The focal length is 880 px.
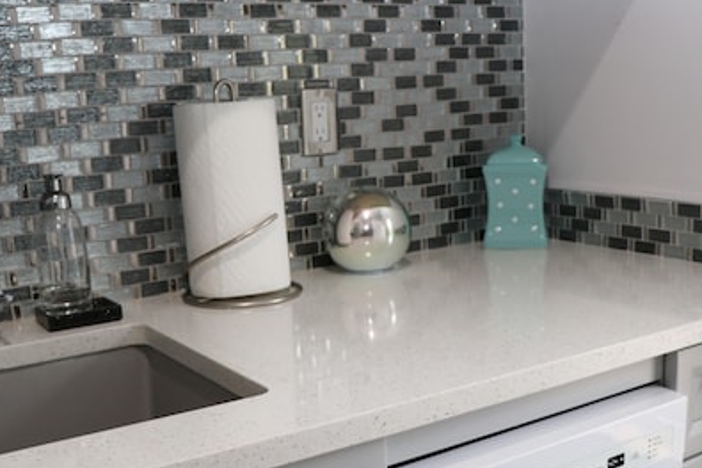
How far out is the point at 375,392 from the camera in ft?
3.41

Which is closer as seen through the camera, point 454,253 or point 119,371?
point 119,371

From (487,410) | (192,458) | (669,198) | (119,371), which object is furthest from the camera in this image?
(669,198)

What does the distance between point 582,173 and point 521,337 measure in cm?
74

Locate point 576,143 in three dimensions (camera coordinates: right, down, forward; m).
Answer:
(0.48, -0.19, 1.89)

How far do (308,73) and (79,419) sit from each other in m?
0.76

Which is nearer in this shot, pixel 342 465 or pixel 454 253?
pixel 342 465

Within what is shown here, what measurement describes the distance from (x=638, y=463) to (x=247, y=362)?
0.55m

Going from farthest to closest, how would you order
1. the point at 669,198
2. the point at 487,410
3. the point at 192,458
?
the point at 669,198 → the point at 487,410 → the point at 192,458

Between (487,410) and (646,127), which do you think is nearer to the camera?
(487,410)

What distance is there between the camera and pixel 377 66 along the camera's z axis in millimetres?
1783

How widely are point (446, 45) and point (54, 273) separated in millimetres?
931

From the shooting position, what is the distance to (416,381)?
1.07m

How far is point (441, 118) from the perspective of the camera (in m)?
1.88

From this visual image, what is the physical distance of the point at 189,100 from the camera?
61.6 inches

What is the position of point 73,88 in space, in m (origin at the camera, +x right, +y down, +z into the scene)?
(-0.45, -0.24, 1.45)

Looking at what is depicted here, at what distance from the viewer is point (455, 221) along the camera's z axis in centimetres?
193

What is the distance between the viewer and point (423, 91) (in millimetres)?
1851

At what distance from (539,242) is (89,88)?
0.96 meters

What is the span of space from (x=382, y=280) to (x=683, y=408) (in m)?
0.60

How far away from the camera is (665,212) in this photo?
1.72m

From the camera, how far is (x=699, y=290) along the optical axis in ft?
4.81

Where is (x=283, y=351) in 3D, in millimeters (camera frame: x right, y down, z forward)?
(-94, 164, 1224)
